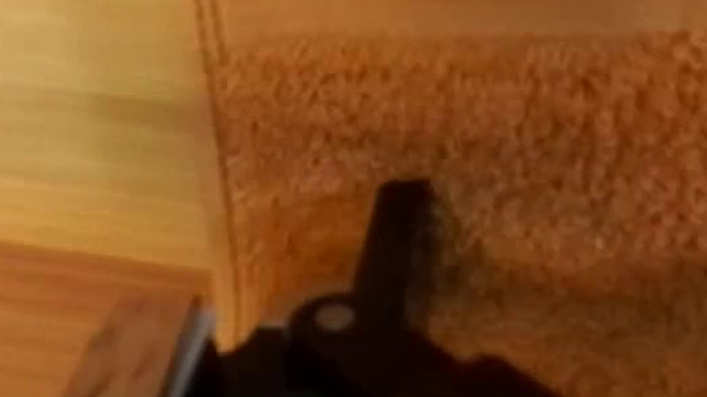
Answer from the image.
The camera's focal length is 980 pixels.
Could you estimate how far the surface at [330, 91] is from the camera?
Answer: 156 mm
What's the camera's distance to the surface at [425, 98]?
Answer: 153 mm
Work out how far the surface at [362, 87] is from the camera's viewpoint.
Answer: 155 mm
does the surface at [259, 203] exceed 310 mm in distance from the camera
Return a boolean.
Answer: false
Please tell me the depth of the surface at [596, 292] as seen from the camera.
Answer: 158 mm
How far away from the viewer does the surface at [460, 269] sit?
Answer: 161 mm
